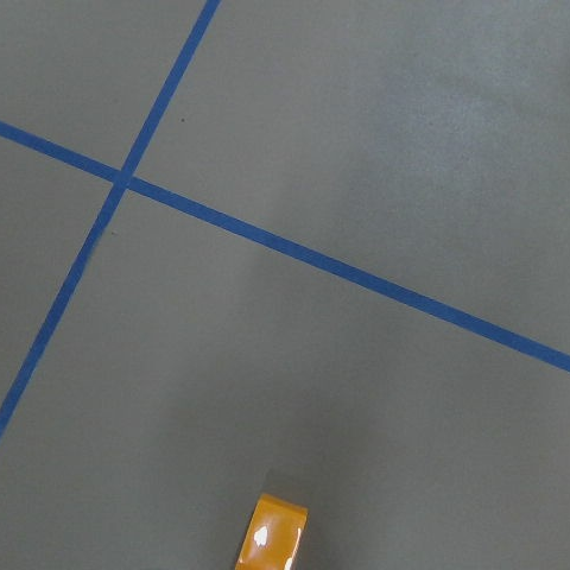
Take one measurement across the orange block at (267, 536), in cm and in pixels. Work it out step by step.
Actual span ≈ 3.0 cm
Edge pixels: (248, 530), (297, 547)
Span in pixels = √((297 - 248)² + (547 - 530)²) = 52 px
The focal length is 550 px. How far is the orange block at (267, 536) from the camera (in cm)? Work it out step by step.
Distance = focal length × actual span / span in pixels = 550 × 3.0 / 52 = 31.7 cm
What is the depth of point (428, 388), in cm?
35.8
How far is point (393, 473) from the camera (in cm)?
35.1
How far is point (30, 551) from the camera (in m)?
0.357
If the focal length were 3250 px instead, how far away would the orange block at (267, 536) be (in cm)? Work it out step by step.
Distance = focal length × actual span / span in pixels = 3250 × 3.0 / 52 = 187.5 cm
